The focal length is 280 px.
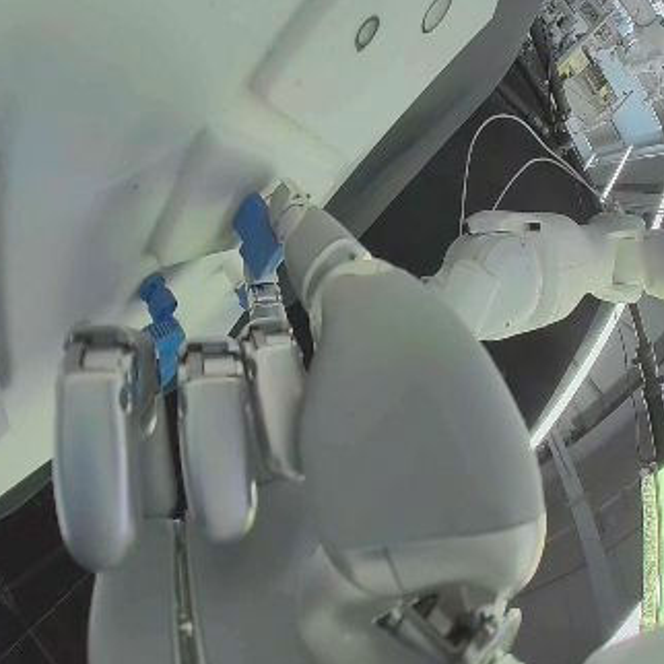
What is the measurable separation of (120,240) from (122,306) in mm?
40

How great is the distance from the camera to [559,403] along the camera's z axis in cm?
185.5

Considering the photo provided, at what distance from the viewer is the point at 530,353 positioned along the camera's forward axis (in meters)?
1.006

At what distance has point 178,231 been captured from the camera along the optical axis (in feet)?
0.318

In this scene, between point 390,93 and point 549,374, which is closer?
point 390,93

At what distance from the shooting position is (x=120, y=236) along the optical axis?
8.0 centimetres

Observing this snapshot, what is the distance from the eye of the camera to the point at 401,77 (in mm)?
133

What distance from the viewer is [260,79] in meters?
0.075

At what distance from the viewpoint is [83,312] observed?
0.087 m

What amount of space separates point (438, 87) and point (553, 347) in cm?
120.7

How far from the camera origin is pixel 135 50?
0.132ft

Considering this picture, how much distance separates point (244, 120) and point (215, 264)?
0.091 metres

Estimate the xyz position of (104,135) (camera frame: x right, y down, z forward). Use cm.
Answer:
(-5.8, -3.9, 4.9)

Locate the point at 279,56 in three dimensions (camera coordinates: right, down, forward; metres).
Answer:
(-0.017, -0.070, 0.071)

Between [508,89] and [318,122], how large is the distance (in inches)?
26.79

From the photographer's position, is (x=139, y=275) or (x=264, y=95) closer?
(x=264, y=95)

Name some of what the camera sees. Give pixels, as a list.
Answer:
- board [91, 1]
